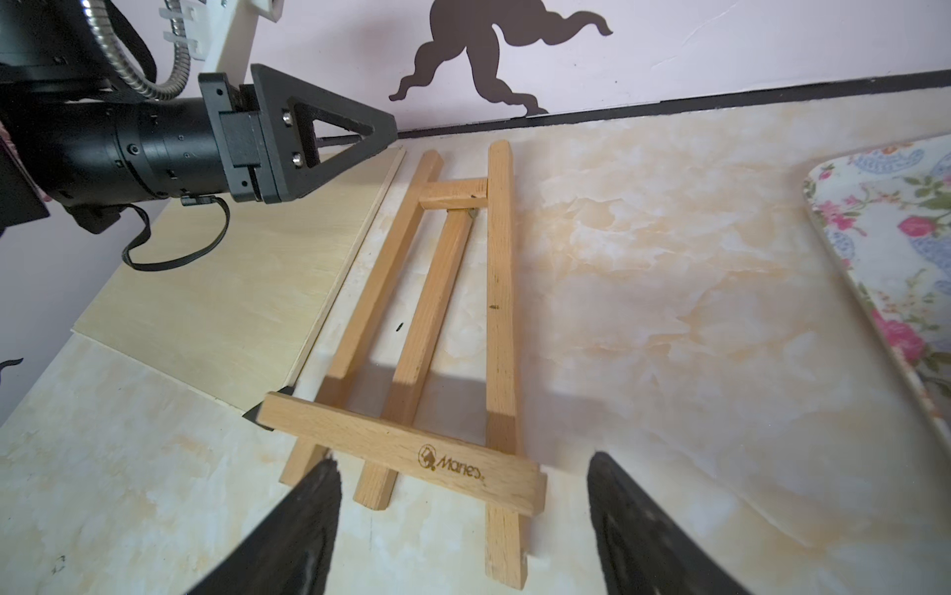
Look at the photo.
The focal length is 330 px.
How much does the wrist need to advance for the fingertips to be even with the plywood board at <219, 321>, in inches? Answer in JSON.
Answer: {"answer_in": 9.9}
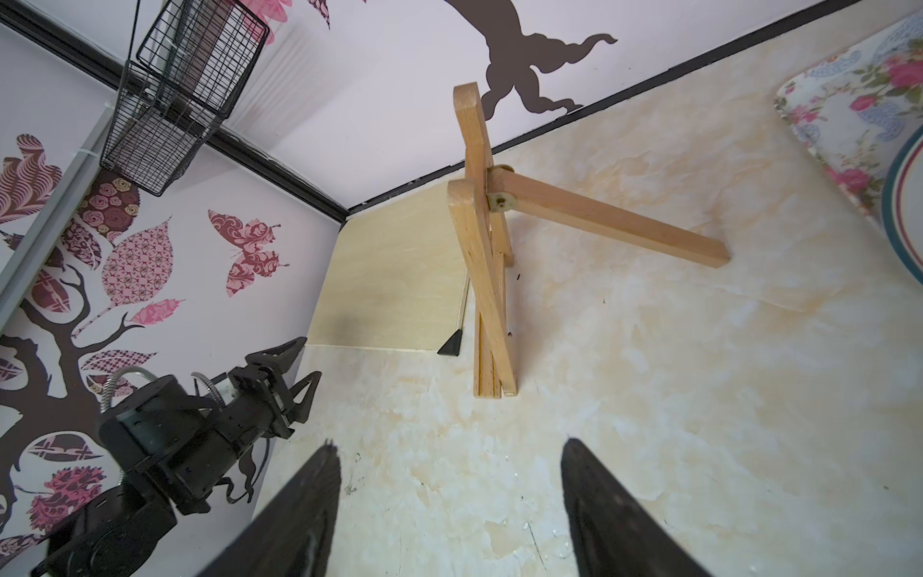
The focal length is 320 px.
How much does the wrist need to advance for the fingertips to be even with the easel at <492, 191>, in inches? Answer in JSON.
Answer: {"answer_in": 5.6}
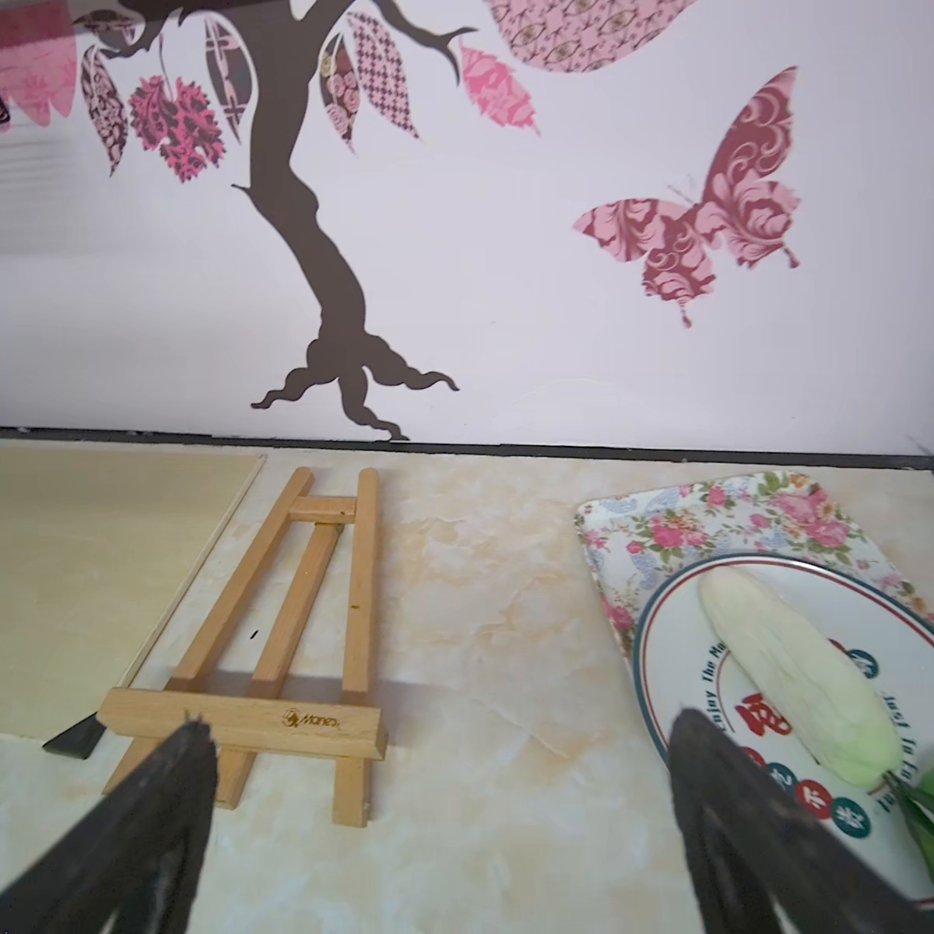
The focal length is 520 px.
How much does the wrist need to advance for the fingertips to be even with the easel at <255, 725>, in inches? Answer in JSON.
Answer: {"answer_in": 6.3}
